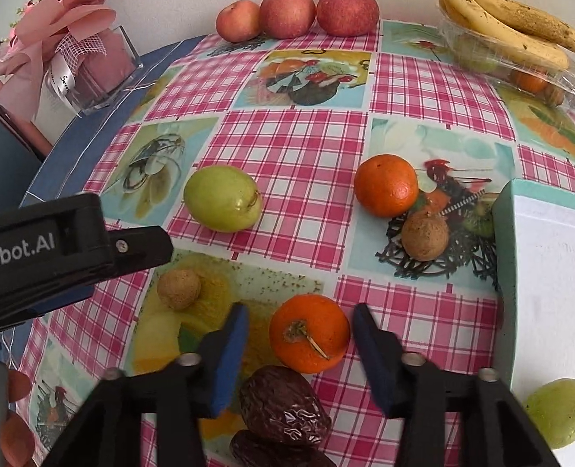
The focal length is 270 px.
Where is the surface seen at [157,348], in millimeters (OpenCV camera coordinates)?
(-83, 72, 141)

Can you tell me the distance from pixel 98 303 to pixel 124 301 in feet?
0.108

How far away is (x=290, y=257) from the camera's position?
149 millimetres

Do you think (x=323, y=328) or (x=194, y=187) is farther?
(x=194, y=187)

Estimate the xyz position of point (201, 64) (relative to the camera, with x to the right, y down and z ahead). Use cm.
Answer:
(-11.6, -22.5, 28.8)

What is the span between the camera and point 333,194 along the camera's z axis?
161 mm

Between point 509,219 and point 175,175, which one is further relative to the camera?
point 175,175

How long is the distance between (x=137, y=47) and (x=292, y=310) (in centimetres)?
64.1

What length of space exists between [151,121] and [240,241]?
204 millimetres

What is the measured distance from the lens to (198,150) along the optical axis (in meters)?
0.207

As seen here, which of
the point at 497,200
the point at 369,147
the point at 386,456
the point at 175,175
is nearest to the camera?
the point at 386,456

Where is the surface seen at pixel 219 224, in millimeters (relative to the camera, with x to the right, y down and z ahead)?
(-38, -5, 143)

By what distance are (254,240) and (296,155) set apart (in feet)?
0.222

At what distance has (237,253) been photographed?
15.7 centimetres

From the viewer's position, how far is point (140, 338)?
0.146 metres

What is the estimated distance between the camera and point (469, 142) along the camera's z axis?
0.151 metres

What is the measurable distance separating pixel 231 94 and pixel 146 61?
1.126 ft

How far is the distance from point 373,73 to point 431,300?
202 millimetres

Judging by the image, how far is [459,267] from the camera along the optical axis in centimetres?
12.3

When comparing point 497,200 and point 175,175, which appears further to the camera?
point 175,175

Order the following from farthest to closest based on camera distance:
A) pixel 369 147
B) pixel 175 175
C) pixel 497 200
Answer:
pixel 175 175 → pixel 369 147 → pixel 497 200

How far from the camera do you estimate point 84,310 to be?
16.6 cm

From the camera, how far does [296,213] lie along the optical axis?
0.160 meters
